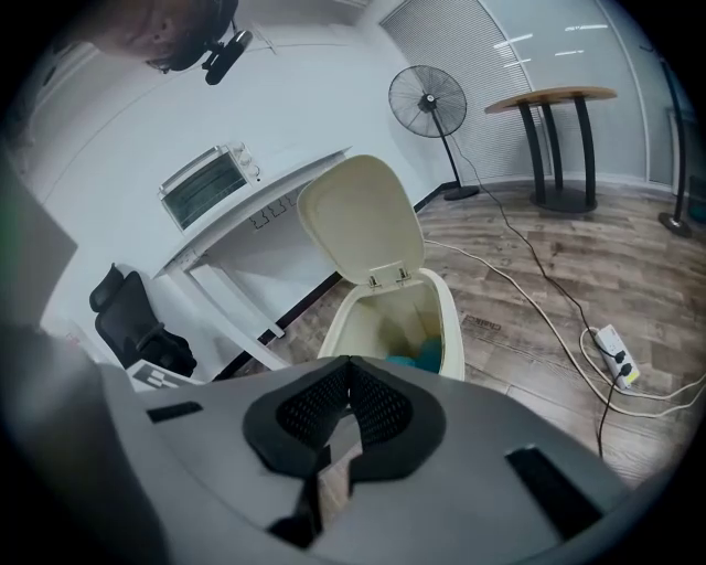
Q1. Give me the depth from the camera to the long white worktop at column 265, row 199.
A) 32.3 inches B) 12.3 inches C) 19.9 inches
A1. C) 19.9 inches

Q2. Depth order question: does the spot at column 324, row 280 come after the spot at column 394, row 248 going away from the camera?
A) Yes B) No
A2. A) Yes

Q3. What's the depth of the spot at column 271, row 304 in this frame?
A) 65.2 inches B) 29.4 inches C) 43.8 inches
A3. C) 43.8 inches

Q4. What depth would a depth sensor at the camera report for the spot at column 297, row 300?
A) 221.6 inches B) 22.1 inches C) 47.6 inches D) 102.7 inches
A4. C) 47.6 inches

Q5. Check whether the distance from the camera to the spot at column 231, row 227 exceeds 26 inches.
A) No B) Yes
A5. A) No

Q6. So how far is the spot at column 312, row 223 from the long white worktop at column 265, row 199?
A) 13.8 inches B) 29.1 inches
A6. A) 13.8 inches

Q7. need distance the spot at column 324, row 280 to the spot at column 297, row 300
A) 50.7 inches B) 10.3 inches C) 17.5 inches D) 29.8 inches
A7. B) 10.3 inches

